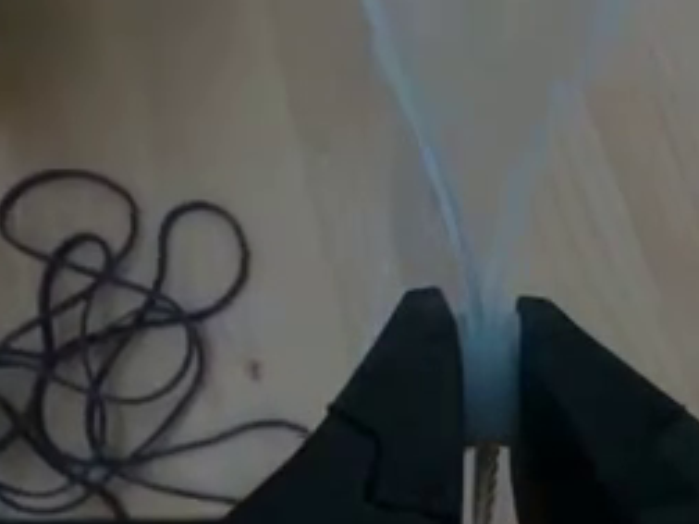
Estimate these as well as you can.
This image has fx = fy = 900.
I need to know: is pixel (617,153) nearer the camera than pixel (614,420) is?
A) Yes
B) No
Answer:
B) No
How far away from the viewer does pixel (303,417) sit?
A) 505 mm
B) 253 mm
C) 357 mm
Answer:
B) 253 mm
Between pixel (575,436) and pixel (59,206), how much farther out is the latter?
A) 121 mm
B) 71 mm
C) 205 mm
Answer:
C) 205 mm
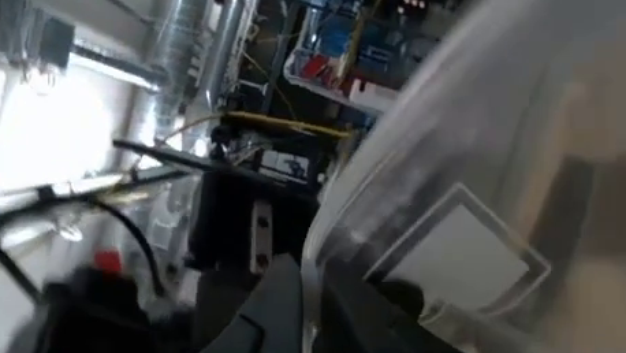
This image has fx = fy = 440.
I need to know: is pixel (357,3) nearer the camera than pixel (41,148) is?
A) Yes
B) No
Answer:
B) No
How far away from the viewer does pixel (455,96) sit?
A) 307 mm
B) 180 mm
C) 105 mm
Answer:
C) 105 mm
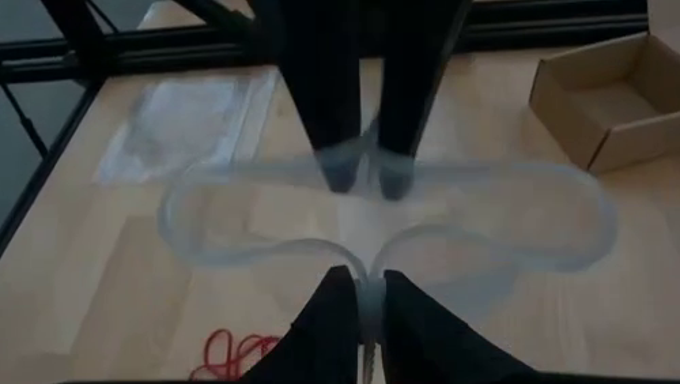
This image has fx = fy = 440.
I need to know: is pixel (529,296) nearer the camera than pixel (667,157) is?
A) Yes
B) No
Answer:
A) Yes
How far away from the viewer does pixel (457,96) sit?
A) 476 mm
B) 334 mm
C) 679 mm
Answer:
A) 476 mm
